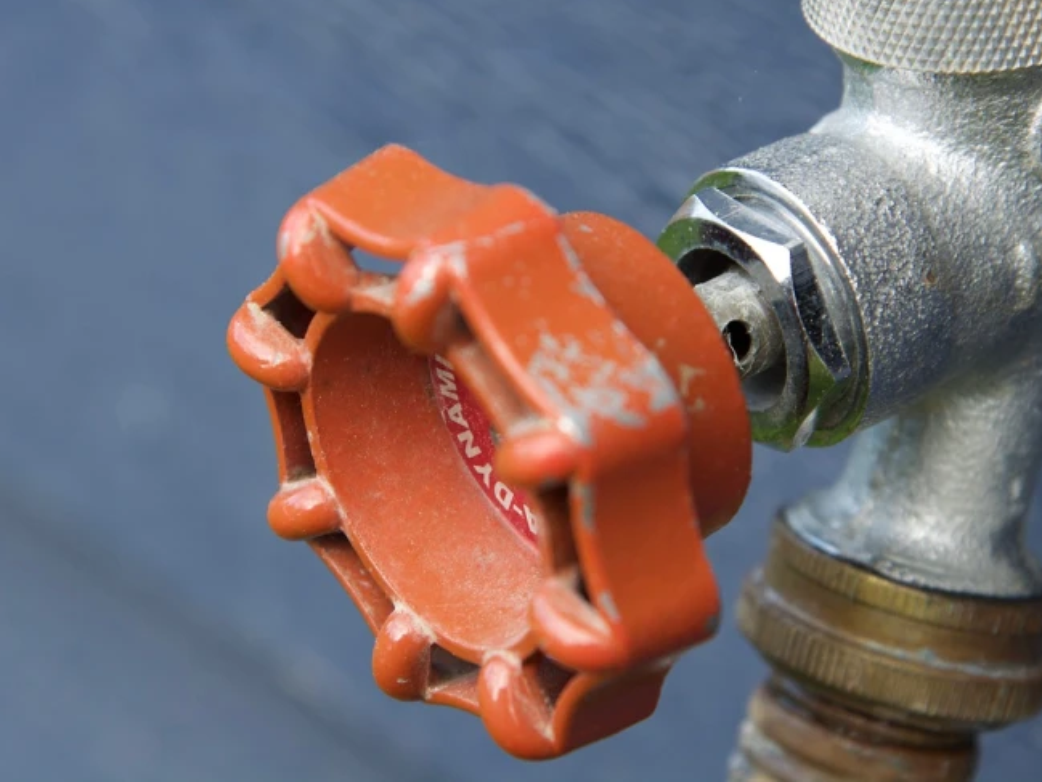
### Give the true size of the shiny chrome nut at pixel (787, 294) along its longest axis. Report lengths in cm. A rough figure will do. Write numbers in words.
three centimetres

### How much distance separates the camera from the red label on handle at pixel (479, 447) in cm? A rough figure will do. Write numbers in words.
twenty-three centimetres

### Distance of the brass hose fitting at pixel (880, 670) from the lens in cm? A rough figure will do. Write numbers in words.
twenty-six centimetres

